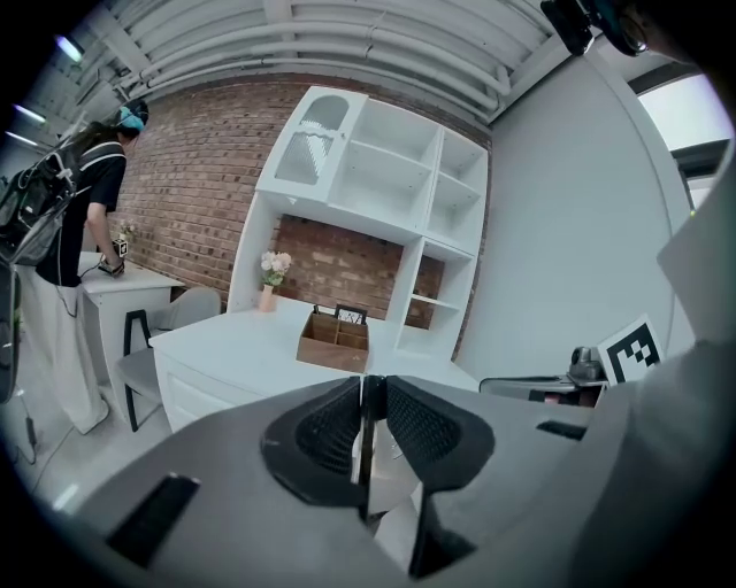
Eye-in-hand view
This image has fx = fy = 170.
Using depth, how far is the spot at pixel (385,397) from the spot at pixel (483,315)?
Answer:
around 1159 mm
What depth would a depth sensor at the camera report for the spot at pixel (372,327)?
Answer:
around 910 mm
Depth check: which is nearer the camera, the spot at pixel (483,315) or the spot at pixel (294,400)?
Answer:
the spot at pixel (294,400)
